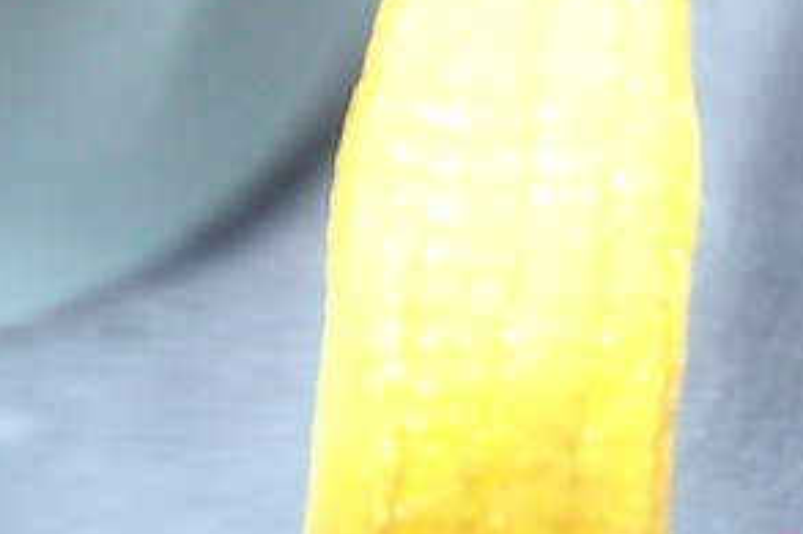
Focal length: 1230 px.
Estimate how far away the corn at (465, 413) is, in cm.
11.6
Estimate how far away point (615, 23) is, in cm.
11.6
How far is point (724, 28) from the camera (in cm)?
29.2
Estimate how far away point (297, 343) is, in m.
0.286
